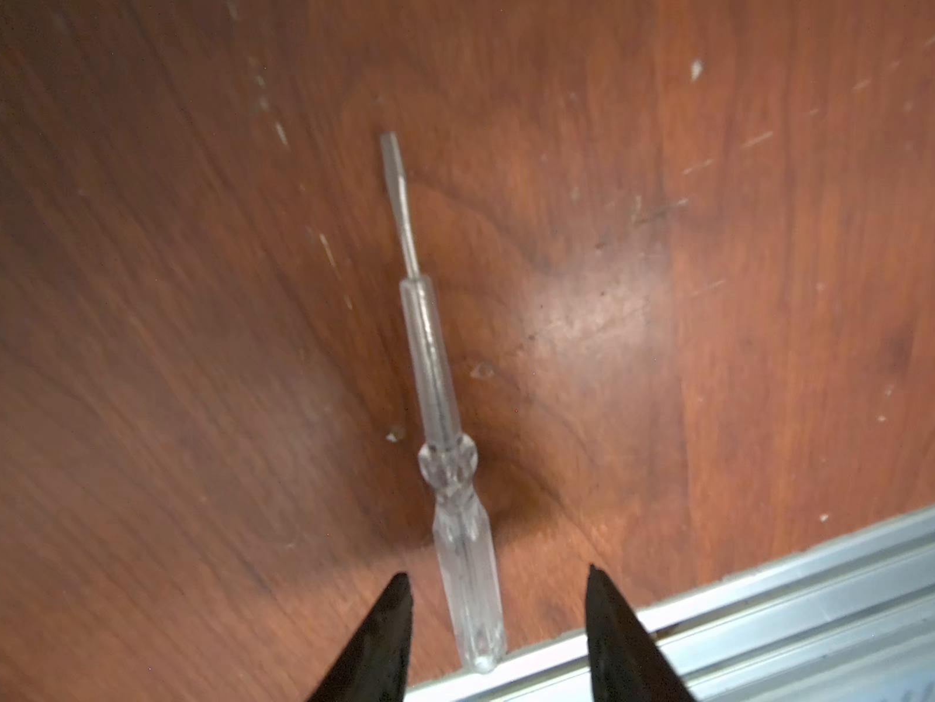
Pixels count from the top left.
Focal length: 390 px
**Question:** The metal rail, relative to the gripper: left side or right side?
**Answer:** Right.

**Question:** Tell me the gap between the fingertips and the screwdriver. Don't use digits.
**Answer:** Four centimetres.

**Question:** Would a 5 centimetres advance of the TCP along its approach vector fall short of the metal rail?
**Answer:** No.

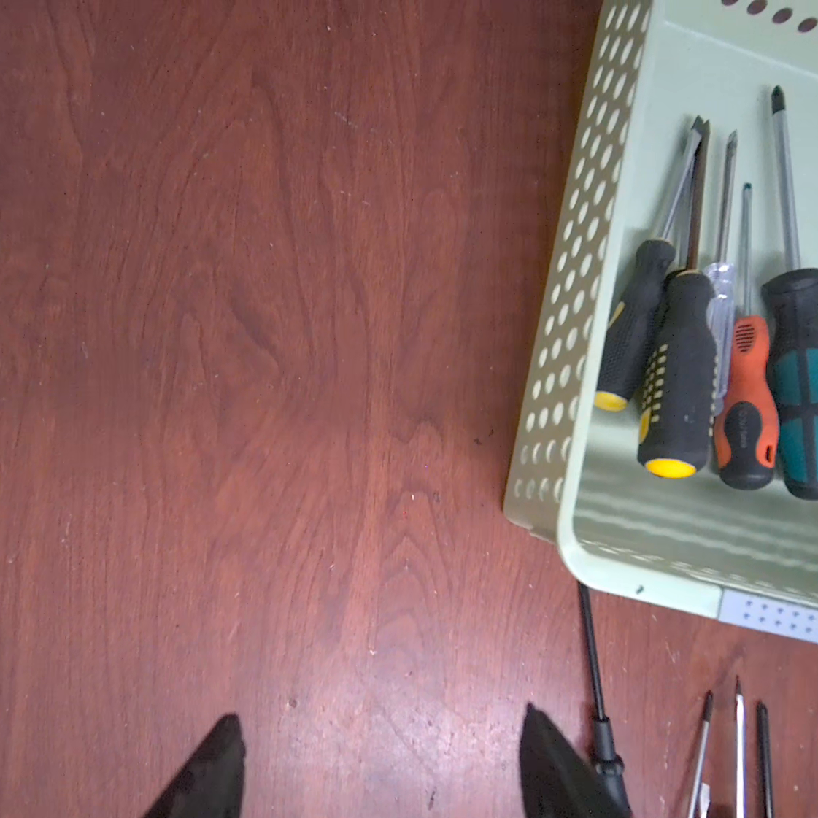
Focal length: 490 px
**Question:** The bin near (568, 303), relative to the gripper: left side or right side?
**Answer:** Right.

**Question:** Would a 22 centimetres advance of the TCP along its approach vector fall short of the bin near (568, 303)?
**Answer:** No.

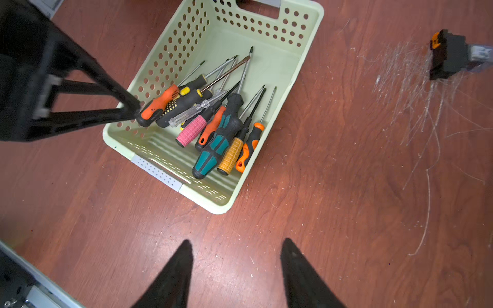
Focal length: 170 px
**Question:** The orange-and-black screwdriver near (157, 105), relative to the gripper: left side or right side?
**Answer:** Left.

**Question:** Would a 9.1 centimetres advance of the TCP along its approach vector fall short of the orange-and-black screwdriver near (157, 105)?
**Answer:** Yes.

